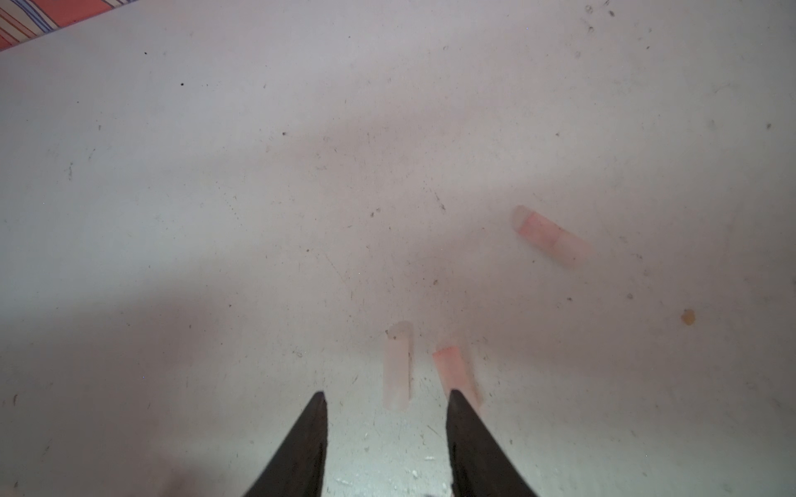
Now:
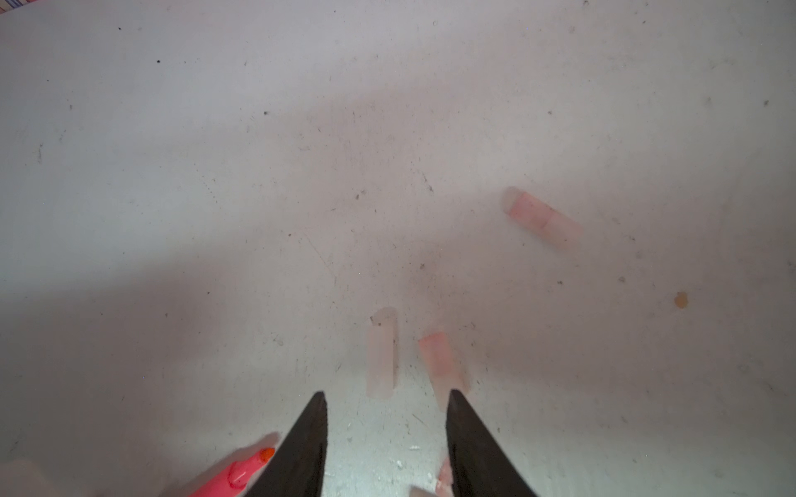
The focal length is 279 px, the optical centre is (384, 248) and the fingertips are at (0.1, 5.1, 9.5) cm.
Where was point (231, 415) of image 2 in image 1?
[252, 423]
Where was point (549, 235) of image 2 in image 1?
[558, 253]
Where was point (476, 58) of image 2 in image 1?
[486, 82]
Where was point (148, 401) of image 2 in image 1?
[173, 410]
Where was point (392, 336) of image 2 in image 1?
[407, 349]
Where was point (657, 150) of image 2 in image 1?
[662, 171]
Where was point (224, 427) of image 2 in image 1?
[246, 435]
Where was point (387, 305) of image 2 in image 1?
[401, 320]
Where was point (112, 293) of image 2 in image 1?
[138, 305]
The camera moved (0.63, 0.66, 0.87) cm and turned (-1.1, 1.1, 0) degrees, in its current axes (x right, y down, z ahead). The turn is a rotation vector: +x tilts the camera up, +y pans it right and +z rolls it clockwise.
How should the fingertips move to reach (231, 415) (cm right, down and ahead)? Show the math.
Same point in image 1: (252, 423)
Lens distortion: small
Corrected for the turn = (252, 423) rotated by (1.1, -1.1, 0) degrees = (247, 417)
Disparity in x = 247 - 231 = 16 px
Pixels from centre = 247 - 384 = -137 px
Depth = (focal length × move right - pixels from centre × move ahead) / disparity = (279 × 0.63 - (-137) × 0.87) / 16 = (175.77 - (-119.19)) / 16 = 294.96 / 16 = 18.4 cm
Right of the camera ≈ -10.1 cm
Down from the camera ≈ 10.3 cm
From the fingertips = (right, down, depth) - fingertips = (-10.1, 10.3, 18.4) - (0.1, 5.1, 9.5) = (-10.2, 5.2, 8.9) cm
Between the fingers? no
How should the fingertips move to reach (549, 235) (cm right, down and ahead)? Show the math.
Same point in image 1: (558, 253)
Lens distortion: small, but non-square pixels can throw off triangulation
Depth by eye ≈ 16.6 cm
Right of the camera = (x - centre x) × depth / focal length = (549 - 384) × 16.6 / 279 = 9.8 cm
Down from the camera = (y - centre y) × depth / focal length = (235 - 248) × 16.6 / 279 = -0.8 cm
From the fingertips = (right, down, depth) - fingertips = (9.8, -0.8, 16.6) - (0.1, 5.1, 9.5) = (9.7, -5.9, 7.1) cm
Between the fingers? no
